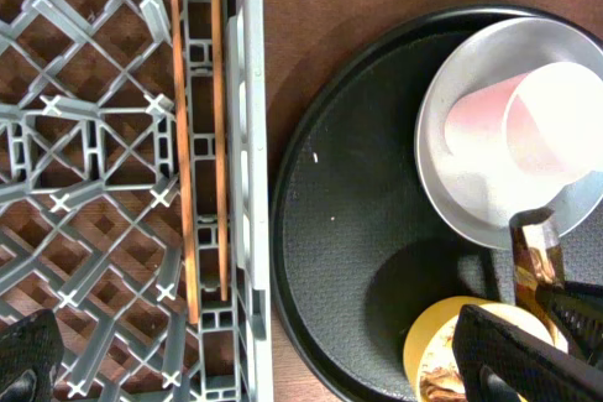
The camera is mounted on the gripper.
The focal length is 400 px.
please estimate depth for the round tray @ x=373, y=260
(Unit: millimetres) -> 340 millimetres
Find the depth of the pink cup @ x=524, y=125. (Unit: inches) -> 10.1 inches
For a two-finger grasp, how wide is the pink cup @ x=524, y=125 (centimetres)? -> 6.5 centimetres
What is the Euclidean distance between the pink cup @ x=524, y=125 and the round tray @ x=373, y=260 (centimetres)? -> 15.1 centimetres
